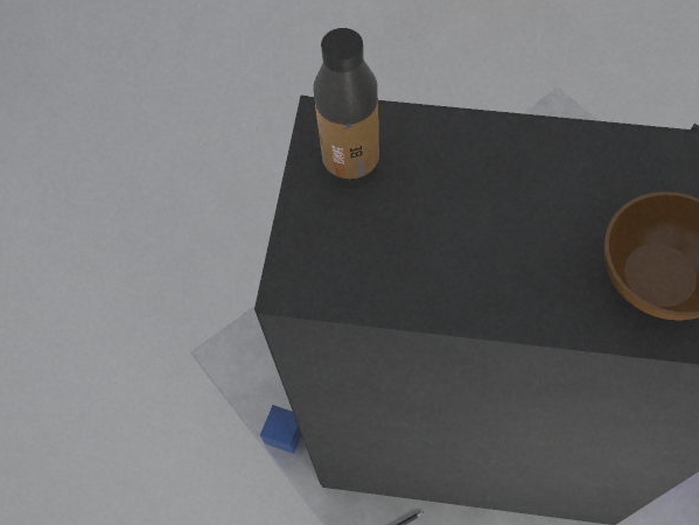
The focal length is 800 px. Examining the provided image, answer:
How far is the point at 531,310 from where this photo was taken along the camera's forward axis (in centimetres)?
63.1

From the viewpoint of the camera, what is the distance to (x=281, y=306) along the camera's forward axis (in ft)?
2.109

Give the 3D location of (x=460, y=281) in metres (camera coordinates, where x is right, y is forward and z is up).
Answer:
(0.091, 0.646, -0.016)

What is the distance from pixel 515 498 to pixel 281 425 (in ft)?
1.216

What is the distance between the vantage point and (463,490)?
1118mm

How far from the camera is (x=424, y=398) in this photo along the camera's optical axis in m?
0.773

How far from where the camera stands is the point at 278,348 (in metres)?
0.705

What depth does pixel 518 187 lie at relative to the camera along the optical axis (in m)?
0.685

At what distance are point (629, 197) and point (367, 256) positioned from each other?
23.1 centimetres

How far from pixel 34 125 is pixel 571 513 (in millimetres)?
2201

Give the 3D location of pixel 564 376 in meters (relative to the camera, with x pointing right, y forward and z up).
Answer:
(0.182, 0.666, -0.097)

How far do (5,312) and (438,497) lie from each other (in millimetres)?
1652

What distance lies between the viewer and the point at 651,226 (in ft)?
2.114

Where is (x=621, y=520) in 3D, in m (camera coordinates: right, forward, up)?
(0.403, 1.155, -0.383)

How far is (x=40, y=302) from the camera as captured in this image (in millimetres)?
2371

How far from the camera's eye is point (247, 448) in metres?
2.139
